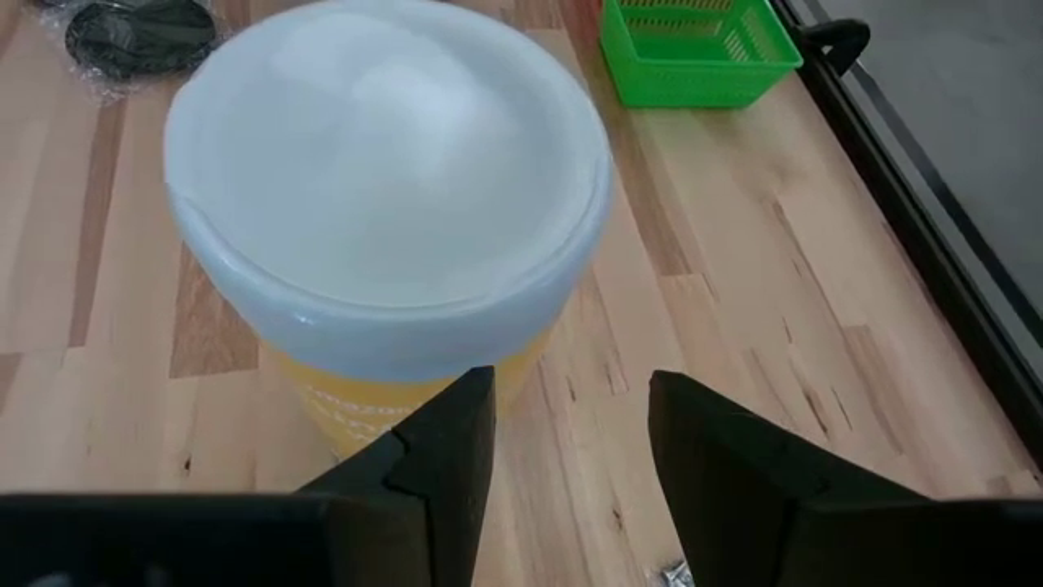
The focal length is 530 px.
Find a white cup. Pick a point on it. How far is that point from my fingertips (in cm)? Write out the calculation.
Where the fingertips would meet: pixel (574, 386), depth ≈ 10.9 cm
White cup: pixel (391, 180), depth ≈ 12.2 cm
Ahead = object depth - fingertip depth = 12.2 - 10.9 = 1.3 cm
Right of the fingertips ≈ -4.1 cm
Down from the fingertips ≈ -4.5 cm
Straight-line distance = √(ahead² + right² + down²) = √(1.3² + (-4.1)² + (-4.5)²) = 6.2 cm
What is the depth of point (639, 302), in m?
0.367
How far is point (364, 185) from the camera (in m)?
0.120
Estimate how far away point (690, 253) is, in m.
0.394
